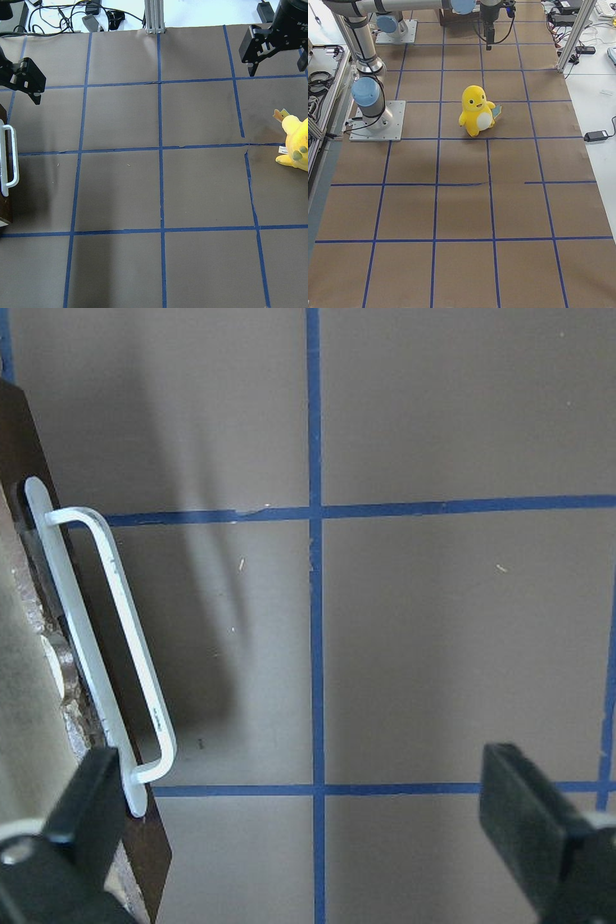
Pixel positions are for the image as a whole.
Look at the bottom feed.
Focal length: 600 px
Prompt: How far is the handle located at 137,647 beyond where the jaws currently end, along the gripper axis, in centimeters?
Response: 17.8 cm

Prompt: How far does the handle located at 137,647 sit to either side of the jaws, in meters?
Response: 0.083 m to the left

